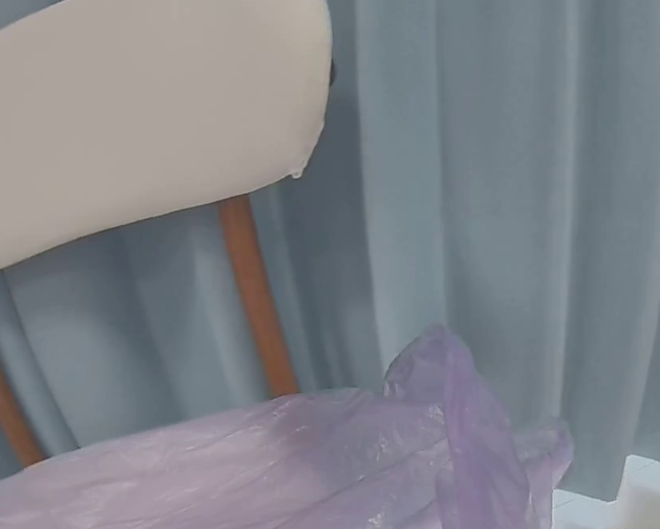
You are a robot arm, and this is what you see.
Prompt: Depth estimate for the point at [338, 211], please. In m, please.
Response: Its depth is about 0.395 meters.

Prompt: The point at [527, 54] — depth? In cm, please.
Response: About 39.1 centimeters.

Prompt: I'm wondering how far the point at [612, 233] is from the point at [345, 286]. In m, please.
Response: Estimated: 0.352 meters.

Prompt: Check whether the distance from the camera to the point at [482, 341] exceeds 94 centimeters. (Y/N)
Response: N

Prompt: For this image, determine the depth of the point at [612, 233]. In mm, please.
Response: Somewhere near 466 millimeters.

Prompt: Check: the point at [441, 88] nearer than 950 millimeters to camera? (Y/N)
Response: Y

